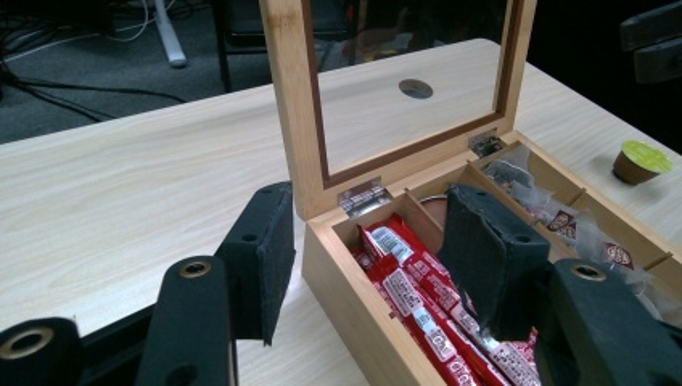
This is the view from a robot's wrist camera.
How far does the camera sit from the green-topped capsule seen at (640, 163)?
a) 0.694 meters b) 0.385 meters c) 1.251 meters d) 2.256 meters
b) 0.385 meters
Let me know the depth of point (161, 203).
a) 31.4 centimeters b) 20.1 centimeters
a) 31.4 centimeters
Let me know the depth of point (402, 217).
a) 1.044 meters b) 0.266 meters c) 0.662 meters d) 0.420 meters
b) 0.266 meters
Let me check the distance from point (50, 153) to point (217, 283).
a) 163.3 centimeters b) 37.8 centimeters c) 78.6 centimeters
b) 37.8 centimeters
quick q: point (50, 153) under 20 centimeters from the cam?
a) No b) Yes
a) No
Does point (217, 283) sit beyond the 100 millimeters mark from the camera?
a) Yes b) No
b) No
